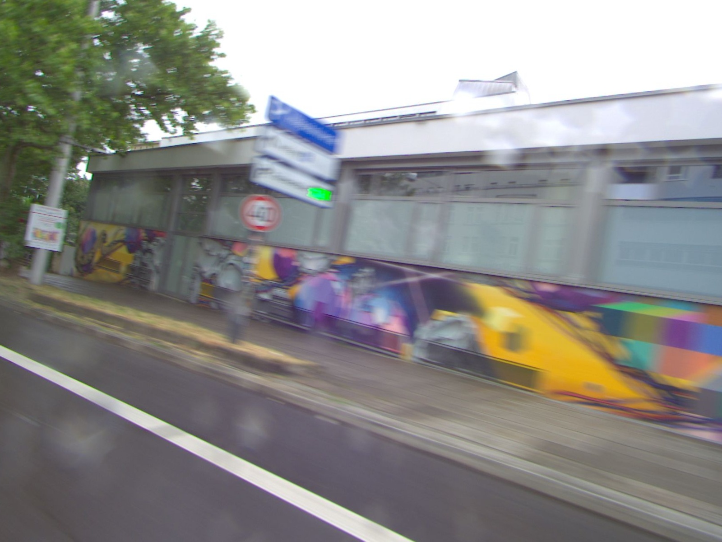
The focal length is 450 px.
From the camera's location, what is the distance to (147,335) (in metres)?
8.12

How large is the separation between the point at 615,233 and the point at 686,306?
175 cm

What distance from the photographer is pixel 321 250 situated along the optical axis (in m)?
13.2

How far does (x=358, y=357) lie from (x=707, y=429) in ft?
20.2

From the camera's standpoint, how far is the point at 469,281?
32.6 ft

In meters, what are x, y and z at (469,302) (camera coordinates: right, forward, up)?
(2.39, 9.86, -0.67)

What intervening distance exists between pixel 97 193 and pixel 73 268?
423 centimetres

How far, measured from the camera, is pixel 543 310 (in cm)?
887

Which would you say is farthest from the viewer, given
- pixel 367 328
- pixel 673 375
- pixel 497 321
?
pixel 367 328

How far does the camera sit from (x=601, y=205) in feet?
28.6

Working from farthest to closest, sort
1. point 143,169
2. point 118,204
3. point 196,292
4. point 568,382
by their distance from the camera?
1. point 118,204
2. point 143,169
3. point 196,292
4. point 568,382

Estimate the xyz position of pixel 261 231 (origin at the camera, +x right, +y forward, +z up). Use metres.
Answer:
(-1.67, 7.46, 0.63)

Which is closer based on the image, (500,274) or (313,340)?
(500,274)

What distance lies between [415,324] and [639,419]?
4.69 m

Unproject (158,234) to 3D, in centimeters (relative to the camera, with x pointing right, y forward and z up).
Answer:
(-870, 1890, 153)

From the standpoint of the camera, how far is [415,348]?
414 inches

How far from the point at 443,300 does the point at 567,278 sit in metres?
2.63

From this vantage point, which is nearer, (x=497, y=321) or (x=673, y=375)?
(x=673, y=375)

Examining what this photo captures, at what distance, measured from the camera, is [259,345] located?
9176 mm

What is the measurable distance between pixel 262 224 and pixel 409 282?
4.55 m

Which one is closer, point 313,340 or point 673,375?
point 673,375

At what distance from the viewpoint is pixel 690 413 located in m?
7.30

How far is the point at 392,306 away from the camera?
11.1 m
